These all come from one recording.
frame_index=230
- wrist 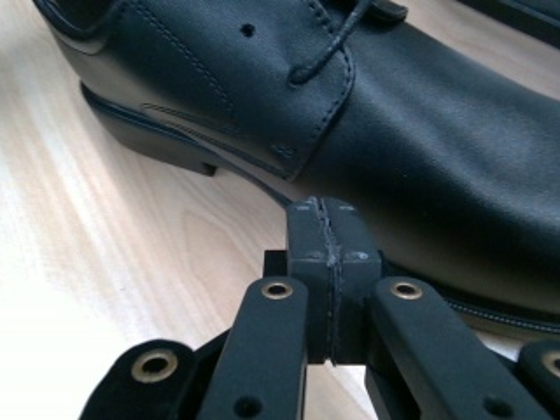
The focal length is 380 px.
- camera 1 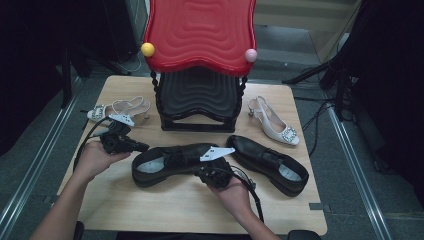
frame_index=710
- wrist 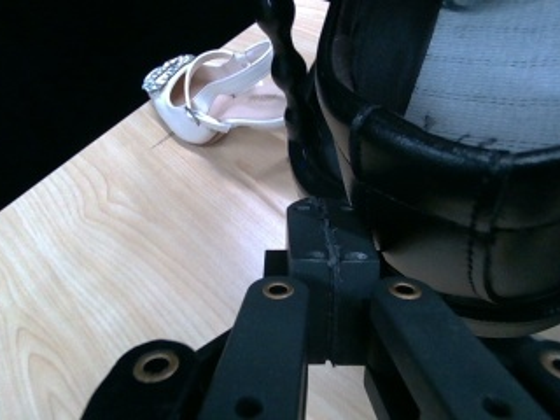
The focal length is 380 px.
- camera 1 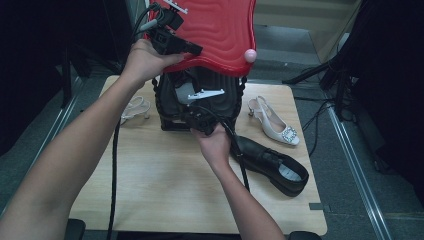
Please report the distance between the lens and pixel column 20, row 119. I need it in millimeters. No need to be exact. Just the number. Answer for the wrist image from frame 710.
729
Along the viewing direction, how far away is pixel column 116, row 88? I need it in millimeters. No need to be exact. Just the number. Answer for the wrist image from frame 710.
845
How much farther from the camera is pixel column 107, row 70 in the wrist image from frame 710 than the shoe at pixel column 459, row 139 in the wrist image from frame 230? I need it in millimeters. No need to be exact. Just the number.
704
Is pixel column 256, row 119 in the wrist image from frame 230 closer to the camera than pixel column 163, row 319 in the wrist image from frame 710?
yep
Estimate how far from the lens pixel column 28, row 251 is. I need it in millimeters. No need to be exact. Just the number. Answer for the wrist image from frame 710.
349
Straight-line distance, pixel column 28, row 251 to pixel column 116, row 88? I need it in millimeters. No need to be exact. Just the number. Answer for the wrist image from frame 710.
598
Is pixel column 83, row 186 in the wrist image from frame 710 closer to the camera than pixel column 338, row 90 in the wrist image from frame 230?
nope
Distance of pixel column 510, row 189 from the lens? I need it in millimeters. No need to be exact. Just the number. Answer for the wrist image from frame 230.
108
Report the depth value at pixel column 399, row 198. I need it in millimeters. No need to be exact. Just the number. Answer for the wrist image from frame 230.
129
